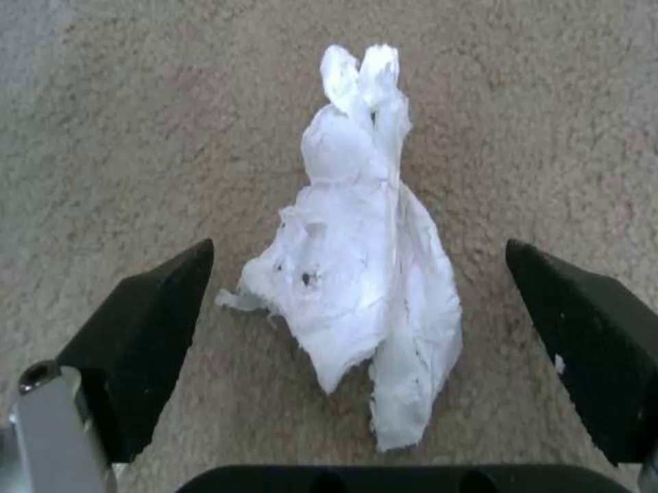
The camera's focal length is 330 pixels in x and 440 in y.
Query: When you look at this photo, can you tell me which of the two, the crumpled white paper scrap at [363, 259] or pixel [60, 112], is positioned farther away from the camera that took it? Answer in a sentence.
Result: The farther one is pixel [60, 112].
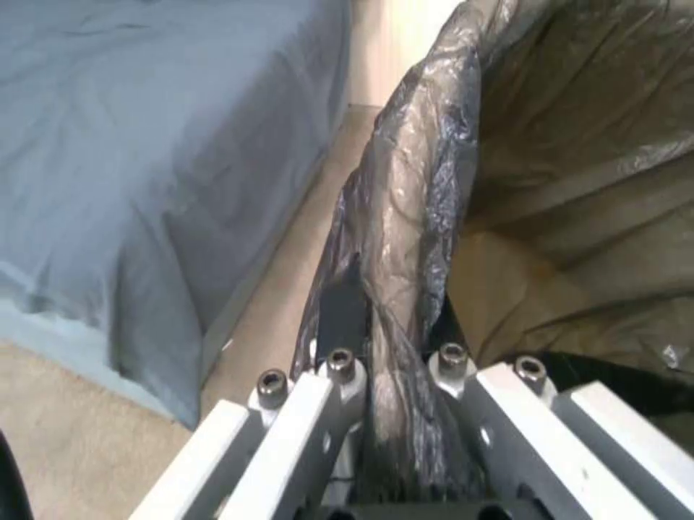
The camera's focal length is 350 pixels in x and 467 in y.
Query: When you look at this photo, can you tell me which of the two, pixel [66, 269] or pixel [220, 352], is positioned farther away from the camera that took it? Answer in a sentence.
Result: The farther one is pixel [220, 352].
